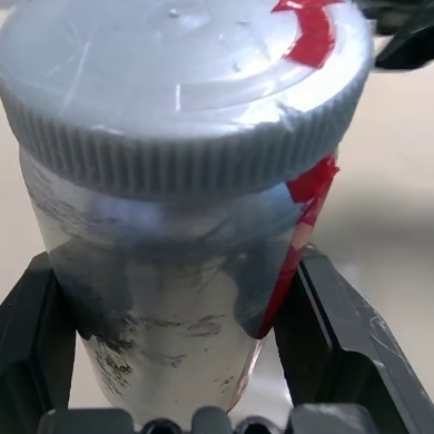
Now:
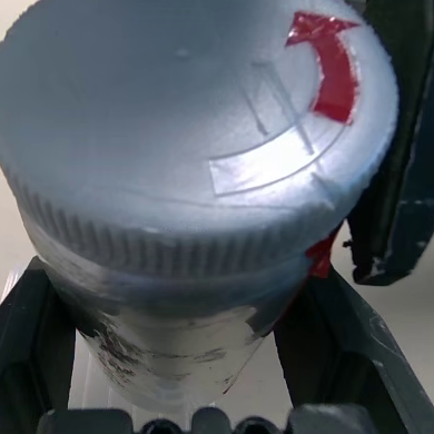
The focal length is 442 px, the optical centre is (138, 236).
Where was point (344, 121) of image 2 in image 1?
moved
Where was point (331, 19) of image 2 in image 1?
moved
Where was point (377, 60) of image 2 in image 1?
moved
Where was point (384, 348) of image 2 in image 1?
on the gripper
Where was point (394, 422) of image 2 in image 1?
on the gripper
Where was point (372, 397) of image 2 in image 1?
on the gripper
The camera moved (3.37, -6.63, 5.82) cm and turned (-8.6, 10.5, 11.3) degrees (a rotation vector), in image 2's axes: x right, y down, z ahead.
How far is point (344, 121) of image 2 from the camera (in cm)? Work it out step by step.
Match in image 1: it moved, so can't triangulate
Depth ≈ 5.8 cm
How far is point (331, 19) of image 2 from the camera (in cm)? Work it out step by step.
Match in image 1: it moved, so can't triangulate
Depth ≈ 6.4 cm
